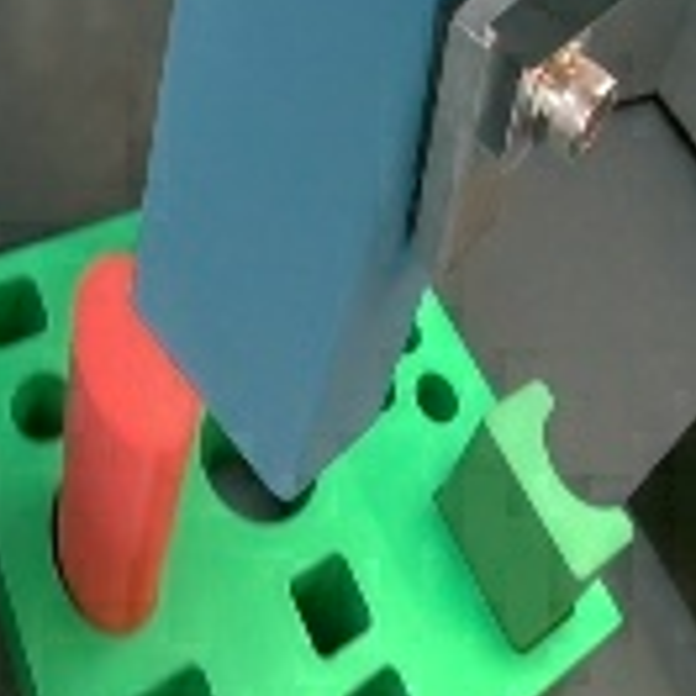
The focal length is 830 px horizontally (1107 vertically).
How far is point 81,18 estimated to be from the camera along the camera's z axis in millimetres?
416

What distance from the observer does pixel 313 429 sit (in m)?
0.153

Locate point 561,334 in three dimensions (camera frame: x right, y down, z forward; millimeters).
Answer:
(130, -7, 520)

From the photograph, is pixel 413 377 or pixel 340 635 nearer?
pixel 340 635

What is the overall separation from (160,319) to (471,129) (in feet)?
0.254

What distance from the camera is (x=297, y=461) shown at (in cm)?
15.7

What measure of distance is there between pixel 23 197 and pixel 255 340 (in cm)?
30.9

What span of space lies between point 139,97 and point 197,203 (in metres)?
0.315

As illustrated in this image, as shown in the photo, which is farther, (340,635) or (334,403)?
(340,635)

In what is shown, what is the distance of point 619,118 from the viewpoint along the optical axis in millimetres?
648

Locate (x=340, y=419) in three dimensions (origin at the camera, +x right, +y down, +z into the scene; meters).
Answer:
(-0.002, 0.010, 0.160)

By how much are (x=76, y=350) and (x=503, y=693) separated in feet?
0.669

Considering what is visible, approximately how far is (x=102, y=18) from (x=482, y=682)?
305 millimetres

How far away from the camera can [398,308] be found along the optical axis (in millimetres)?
153

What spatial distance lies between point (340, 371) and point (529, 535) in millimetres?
200

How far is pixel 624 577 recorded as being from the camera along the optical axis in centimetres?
45.1

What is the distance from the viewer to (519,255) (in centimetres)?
54.2

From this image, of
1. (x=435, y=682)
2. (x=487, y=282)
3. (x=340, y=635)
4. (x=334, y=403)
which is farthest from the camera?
(x=487, y=282)

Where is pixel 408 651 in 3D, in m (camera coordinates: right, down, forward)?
(0.023, 0.089, 0.336)

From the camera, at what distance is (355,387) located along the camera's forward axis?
0.157 metres

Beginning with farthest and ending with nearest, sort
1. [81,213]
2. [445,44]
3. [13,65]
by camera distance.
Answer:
[81,213]
[13,65]
[445,44]

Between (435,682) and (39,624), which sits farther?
(435,682)

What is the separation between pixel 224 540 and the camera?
0.333 metres
